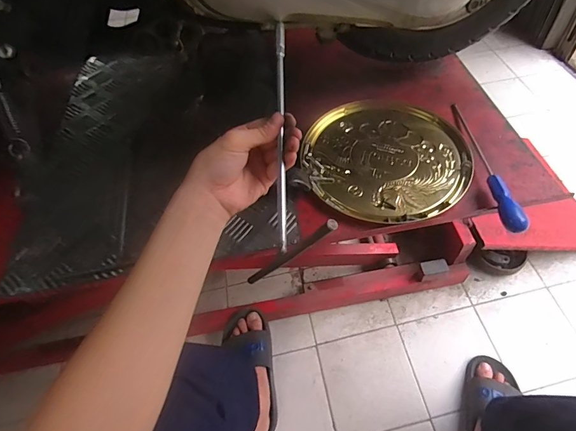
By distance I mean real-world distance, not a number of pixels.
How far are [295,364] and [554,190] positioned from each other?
62.9 cm

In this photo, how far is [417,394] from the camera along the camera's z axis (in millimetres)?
784

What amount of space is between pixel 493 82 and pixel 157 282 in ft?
4.530

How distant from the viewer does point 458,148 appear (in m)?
0.548

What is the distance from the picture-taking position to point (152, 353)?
33.2cm

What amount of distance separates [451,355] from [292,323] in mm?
368

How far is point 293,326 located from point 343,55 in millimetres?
626

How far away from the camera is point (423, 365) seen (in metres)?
0.811

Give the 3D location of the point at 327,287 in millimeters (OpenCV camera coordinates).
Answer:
(96, 171, 874)

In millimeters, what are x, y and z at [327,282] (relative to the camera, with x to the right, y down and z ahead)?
(99, 164, 913)

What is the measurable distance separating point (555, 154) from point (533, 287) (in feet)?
1.618

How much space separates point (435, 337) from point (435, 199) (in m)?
0.473

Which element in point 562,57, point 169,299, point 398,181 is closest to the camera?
point 169,299

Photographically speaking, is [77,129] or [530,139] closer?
[77,129]

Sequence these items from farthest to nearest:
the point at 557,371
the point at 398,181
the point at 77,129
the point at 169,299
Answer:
the point at 557,371
the point at 77,129
the point at 398,181
the point at 169,299

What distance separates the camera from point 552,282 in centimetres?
86.7

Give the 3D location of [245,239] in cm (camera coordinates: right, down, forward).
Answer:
(-5.8, 3.2, 51.1)

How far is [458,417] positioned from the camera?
2.445 ft

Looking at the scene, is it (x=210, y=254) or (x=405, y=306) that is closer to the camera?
(x=210, y=254)

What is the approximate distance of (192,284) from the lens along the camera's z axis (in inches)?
14.02

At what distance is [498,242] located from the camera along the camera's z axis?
0.805 metres

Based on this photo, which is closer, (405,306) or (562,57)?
(405,306)

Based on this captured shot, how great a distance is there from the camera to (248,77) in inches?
27.97
